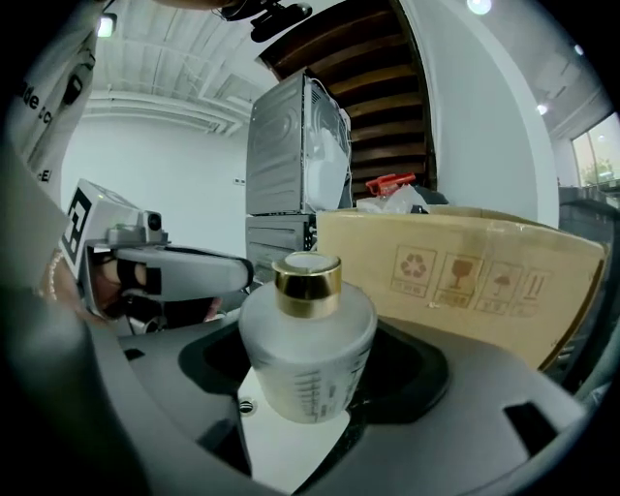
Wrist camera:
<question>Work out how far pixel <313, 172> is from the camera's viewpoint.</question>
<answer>about 24.7 inches</answer>
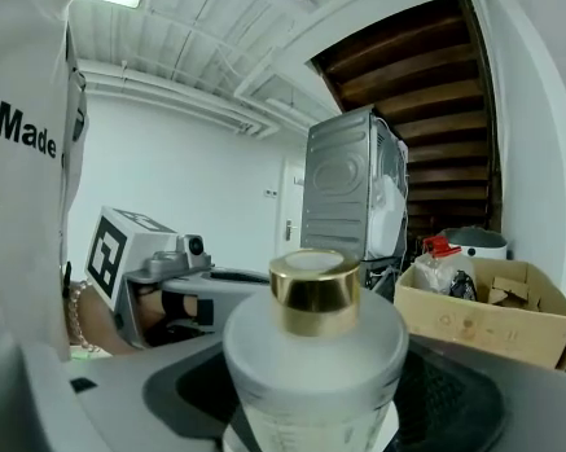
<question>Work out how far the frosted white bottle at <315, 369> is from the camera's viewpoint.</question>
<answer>about 1.9 inches</answer>
